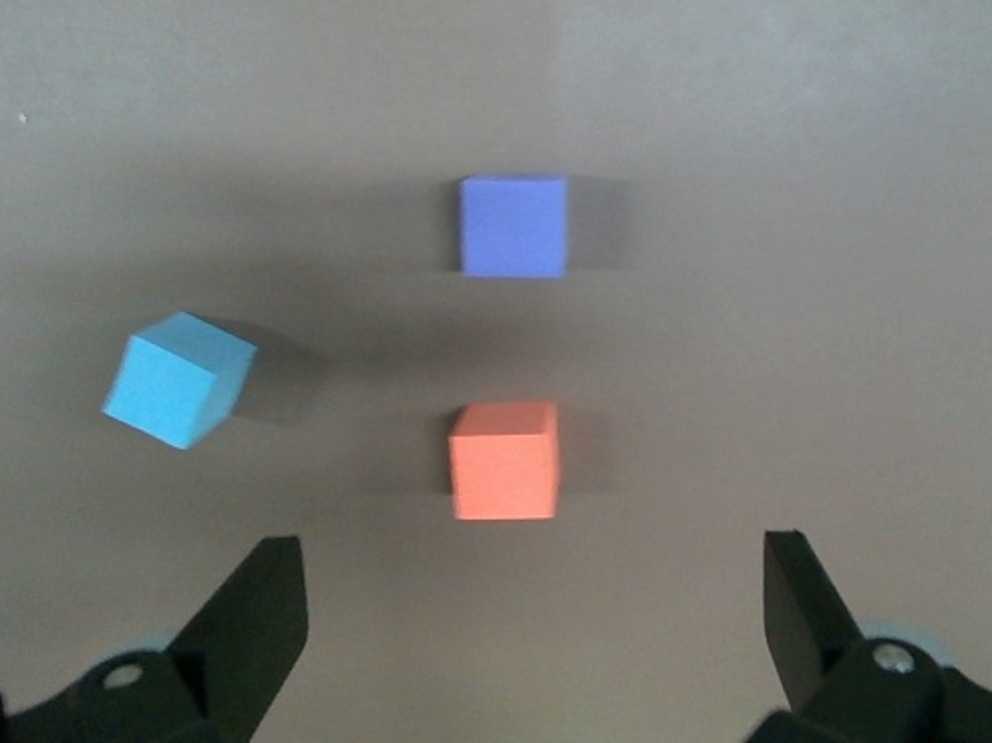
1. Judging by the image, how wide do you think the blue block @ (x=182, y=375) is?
Approx. 3.1 in.
